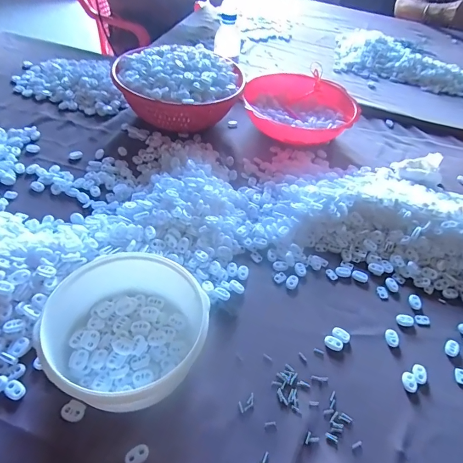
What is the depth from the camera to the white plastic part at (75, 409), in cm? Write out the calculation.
Edge pixels: (78, 400), (67, 421)
Real size parallel to the image plane ≈ 2.4 cm
Apparent size = sqrt((78 - 67)^2 + (421 - 400)^2) = 24 px
Focal length ≈ 360 px
Distance from the camera = focal length * real size / apparent size = 360 * 2.4 / 24 = 36.0 cm
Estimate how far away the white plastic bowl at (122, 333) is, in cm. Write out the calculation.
Edge pixels: (33, 331), (208, 331)
Real size parallel to the image plane ≈ 19.4 cm
Apparent size = 208 - 33 = 175 px
Distance from the camera = focal length * real size / apparent size = 360 * 19.4 / 175 = 39.9 cm
